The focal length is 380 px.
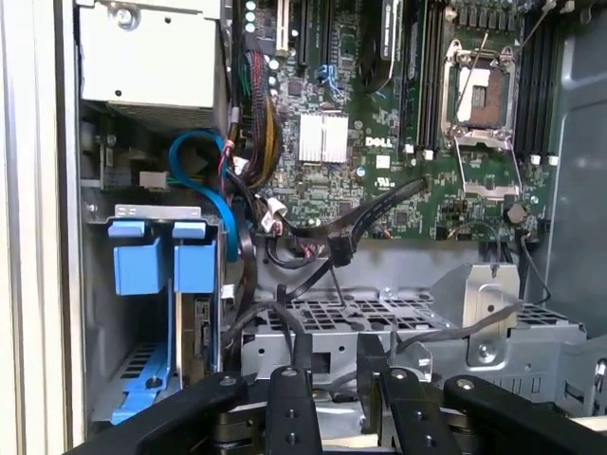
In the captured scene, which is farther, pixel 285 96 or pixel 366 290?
pixel 366 290

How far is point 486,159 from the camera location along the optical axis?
0.37m

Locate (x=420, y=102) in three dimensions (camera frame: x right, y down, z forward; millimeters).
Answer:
(100, -110, 319)

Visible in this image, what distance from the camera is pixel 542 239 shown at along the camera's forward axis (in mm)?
392

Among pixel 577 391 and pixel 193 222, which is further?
pixel 577 391

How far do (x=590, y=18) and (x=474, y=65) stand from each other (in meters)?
0.11

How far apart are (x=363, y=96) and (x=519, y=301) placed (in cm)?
22.1

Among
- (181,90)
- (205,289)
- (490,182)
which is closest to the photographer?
(181,90)

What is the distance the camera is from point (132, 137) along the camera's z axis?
8.84 inches

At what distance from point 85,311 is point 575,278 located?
1.374 feet

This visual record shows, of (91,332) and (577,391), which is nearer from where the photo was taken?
(91,332)

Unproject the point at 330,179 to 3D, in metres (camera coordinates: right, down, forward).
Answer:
(0.025, -0.048, 0.349)

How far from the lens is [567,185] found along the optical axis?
37.3 centimetres

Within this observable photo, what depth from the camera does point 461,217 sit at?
363 mm

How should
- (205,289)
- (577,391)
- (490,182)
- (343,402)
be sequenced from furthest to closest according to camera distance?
1. (490,182)
2. (577,391)
3. (343,402)
4. (205,289)

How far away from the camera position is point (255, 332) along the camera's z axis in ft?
0.92

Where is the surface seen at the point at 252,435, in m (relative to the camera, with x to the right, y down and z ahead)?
(-0.014, 0.057, 0.103)

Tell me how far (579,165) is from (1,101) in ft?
1.73

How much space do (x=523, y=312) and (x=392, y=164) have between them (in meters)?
0.19

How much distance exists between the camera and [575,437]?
0.09 metres

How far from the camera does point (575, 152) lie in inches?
14.32

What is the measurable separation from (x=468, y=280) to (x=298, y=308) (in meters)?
0.14

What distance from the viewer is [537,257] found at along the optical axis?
1.308ft
